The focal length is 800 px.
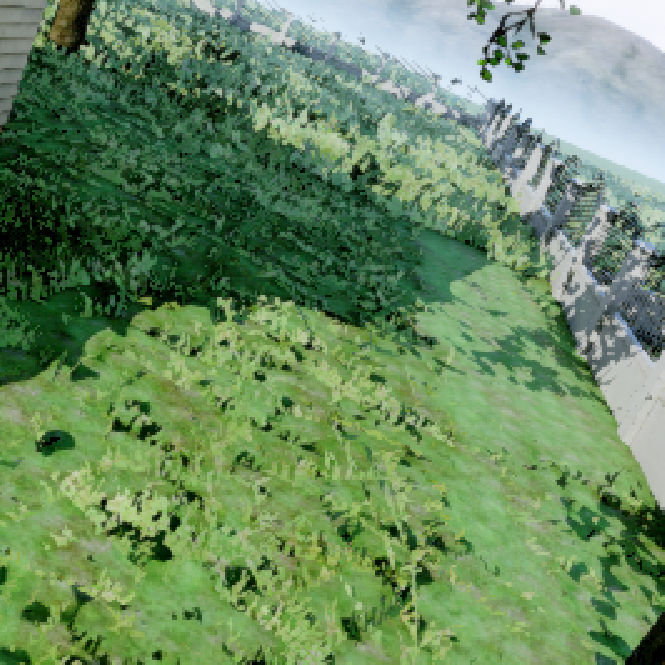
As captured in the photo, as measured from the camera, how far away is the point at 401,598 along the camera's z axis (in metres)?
7.19

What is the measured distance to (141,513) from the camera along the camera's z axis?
662cm

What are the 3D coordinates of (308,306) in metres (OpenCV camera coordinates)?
(-0.39, -0.47, 11.91)

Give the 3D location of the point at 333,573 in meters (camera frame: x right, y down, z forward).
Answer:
(-0.04, 1.86, 7.22)

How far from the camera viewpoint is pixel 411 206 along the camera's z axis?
20048mm

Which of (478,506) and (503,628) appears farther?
(478,506)

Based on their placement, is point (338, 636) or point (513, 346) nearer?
point (338, 636)

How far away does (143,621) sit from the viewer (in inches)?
231

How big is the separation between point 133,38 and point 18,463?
2065 cm

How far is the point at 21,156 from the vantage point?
11.9 m

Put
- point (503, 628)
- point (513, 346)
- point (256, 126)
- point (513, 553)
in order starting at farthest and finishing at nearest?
point (256, 126) → point (513, 346) → point (513, 553) → point (503, 628)

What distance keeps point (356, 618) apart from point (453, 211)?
15775 millimetres

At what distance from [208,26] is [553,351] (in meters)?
29.4

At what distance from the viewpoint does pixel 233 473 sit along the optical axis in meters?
7.73

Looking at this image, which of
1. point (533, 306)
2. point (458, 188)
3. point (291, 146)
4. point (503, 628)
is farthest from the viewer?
point (458, 188)

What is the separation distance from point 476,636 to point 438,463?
246 cm

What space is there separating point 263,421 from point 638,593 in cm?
421

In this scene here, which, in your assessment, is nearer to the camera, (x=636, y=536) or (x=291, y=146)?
(x=636, y=536)

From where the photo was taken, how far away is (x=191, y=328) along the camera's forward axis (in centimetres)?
975

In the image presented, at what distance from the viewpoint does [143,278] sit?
390 inches

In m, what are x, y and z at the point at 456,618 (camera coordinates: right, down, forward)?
(0.96, 2.24, 7.53)

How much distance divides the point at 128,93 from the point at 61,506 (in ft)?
46.8

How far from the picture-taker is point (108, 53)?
70.0 ft
